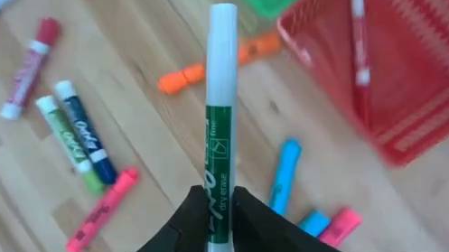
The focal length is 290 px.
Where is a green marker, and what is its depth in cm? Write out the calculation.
Location: (56, 118)
Edges: (42, 97), (101, 193)
Size in the image = √((101 − 42)² + (193 − 97)²) = 113 px
Physical size ≈ 12.1 cm
Distance from the camera = focal length × physical size ÷ size in the image = 290 × 12.1 ÷ 113 = 31.1 cm
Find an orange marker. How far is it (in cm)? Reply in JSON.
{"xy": [265, 45], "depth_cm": 27.0}
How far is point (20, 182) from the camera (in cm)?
34.7
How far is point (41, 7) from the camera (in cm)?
31.9
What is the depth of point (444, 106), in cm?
24.8
